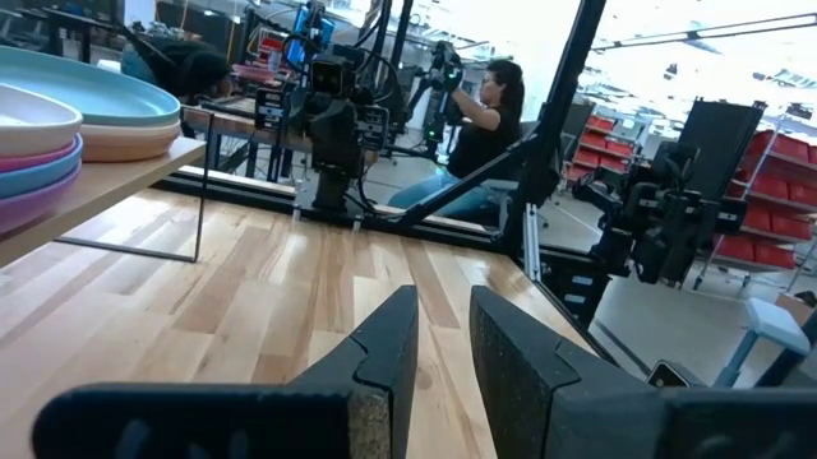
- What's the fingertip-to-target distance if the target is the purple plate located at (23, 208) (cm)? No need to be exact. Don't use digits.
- eighteen centimetres
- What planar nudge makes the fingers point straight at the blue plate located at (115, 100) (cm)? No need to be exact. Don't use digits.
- thirty centimetres to the left and four centimetres up
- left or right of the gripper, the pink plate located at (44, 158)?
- left
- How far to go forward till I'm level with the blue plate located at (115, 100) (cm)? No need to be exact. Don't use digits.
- thirty-two centimetres
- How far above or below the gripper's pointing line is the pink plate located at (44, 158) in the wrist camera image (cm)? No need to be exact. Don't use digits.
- three centimetres up
